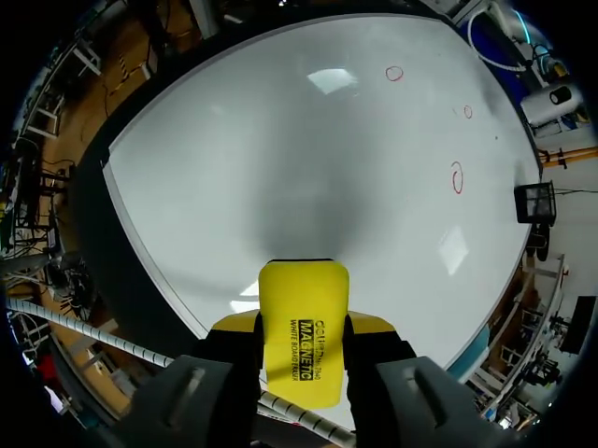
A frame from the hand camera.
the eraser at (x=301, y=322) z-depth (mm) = 92
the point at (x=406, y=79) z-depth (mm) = 183
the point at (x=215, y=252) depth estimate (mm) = 167
